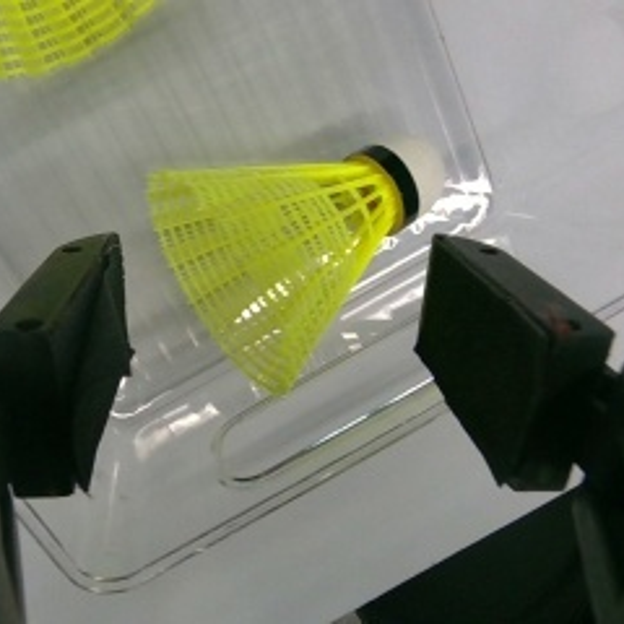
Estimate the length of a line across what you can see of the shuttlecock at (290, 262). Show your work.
Physical size ≈ 5.2 cm
Opposite edges: (279, 165), (302, 366)
Size in pixels = √((302 - 279)² + (366 - 165)²) = 202 px
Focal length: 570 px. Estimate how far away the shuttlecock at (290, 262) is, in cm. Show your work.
Distance = focal length · physical size / size in pixels = 570 · 5.2 / 202 = 14.7 cm
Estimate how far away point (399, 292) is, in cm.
19.6
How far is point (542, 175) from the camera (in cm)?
19.4
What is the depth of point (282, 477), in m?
0.209
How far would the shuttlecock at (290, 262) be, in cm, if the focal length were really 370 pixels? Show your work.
Distance = focal length · physical size / size in pixels = 370 · 5.2 / 202 = 9.5 cm
